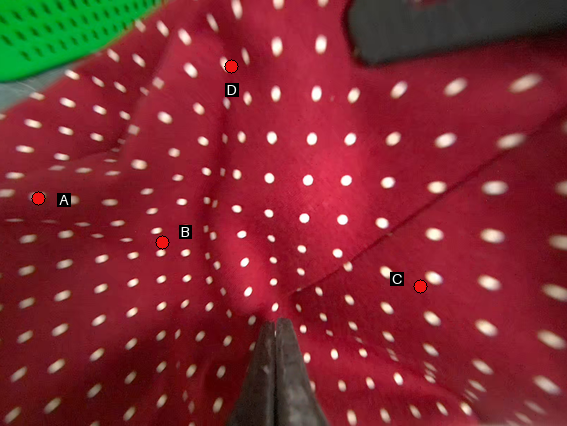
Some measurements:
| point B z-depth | 118 mm |
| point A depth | 101 mm |
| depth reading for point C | 84 mm |
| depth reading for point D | 88 mm |
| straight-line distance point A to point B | 54 mm |
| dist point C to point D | 101 mm |
